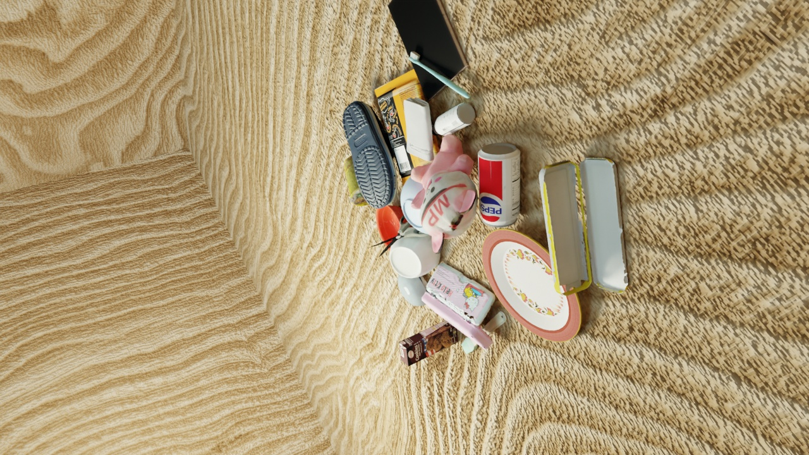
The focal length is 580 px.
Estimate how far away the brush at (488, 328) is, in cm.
125.4
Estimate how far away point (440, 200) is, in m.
1.006
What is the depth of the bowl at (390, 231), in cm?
140.9
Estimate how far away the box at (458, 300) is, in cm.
125.5
